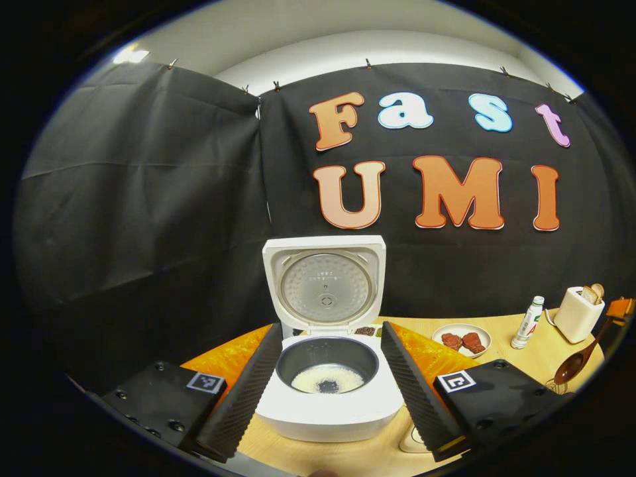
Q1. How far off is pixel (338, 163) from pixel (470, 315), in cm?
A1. 96.1 cm

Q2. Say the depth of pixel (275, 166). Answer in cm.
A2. 103.5 cm

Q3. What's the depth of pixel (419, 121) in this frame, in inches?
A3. 26.6 in

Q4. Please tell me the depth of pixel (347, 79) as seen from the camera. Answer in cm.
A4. 77.9 cm

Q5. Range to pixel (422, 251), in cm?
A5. 75.5 cm

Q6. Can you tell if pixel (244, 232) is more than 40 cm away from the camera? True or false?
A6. true

